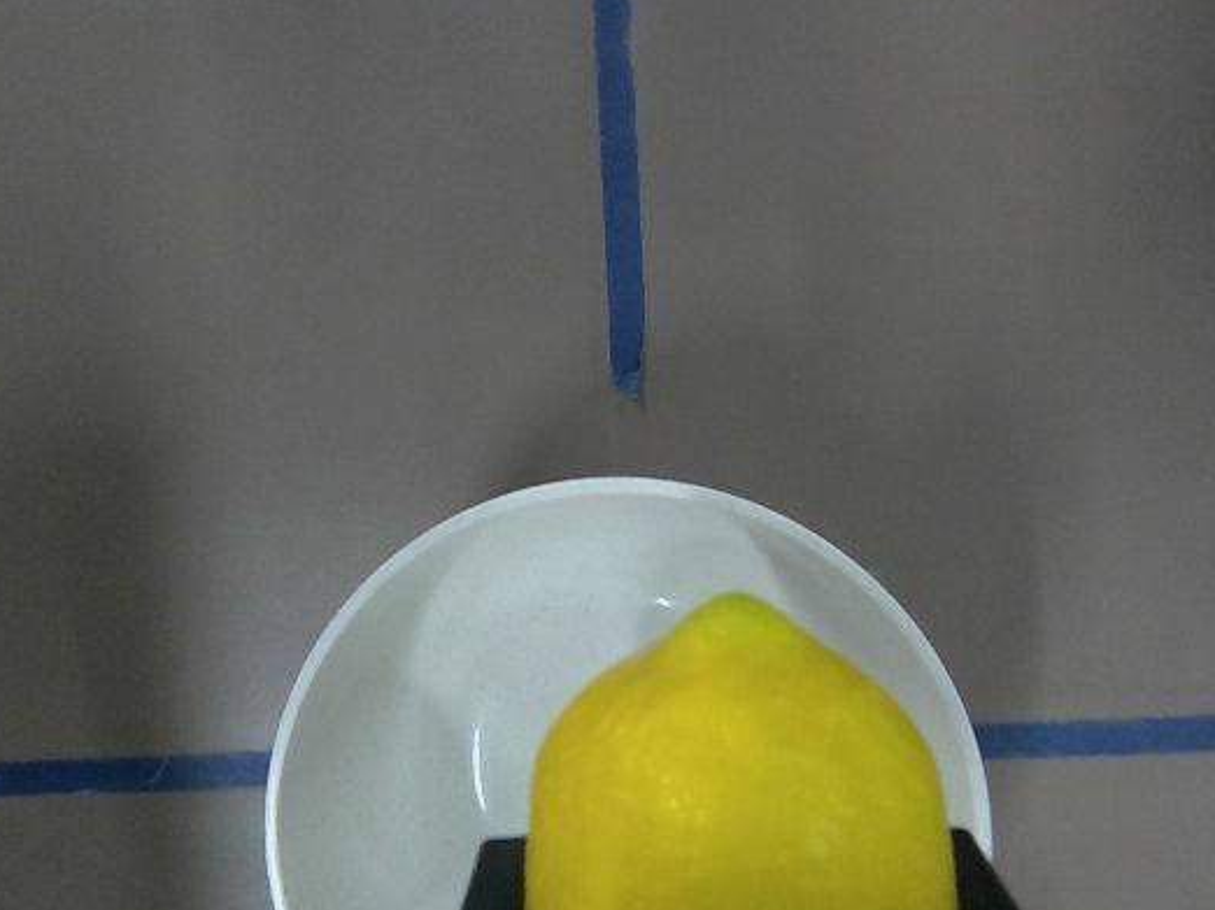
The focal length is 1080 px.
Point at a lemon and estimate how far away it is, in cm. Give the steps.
Location: (739, 866)
Opposite edges: (531, 826), (946, 826)
Size in the image = 946 − 531 = 415 px
Actual size ≈ 5.3 cm
Distance = focal length × actual size ÷ size in the image = 1080 × 5.3 ÷ 415 = 13.8 cm
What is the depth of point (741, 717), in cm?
13.5
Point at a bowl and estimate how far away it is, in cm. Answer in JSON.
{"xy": [429, 697], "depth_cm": 27.0}
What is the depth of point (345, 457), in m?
0.297
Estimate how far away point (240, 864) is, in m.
0.307
